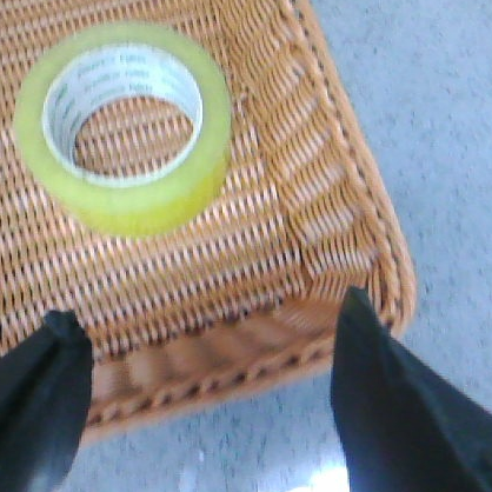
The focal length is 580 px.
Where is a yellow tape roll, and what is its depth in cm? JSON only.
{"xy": [121, 59], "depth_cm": 31.9}
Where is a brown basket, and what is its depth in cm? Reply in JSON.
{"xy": [213, 311], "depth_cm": 31.5}
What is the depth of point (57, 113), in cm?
31.0
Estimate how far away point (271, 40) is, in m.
0.329
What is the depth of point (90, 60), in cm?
31.2
